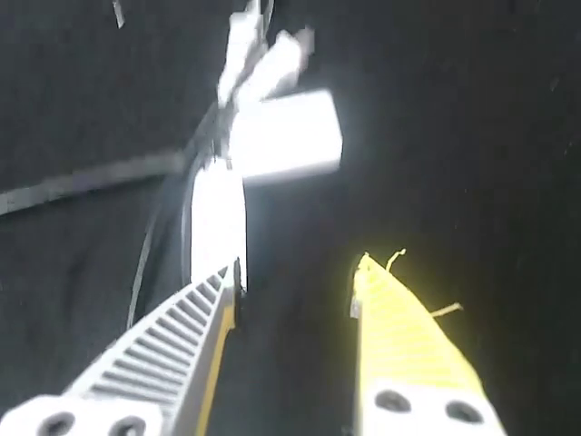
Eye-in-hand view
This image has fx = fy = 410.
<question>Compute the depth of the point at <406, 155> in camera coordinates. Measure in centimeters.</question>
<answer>20.5 centimeters</answer>
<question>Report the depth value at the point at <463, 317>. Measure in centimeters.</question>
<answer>18.5 centimeters</answer>
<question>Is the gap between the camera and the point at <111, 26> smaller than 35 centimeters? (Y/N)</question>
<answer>Y</answer>
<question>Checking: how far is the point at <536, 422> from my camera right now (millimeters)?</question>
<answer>175 millimeters</answer>
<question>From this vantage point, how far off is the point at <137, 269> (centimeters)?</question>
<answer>18.5 centimeters</answer>
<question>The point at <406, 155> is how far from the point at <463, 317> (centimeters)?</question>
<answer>8.0 centimeters</answer>
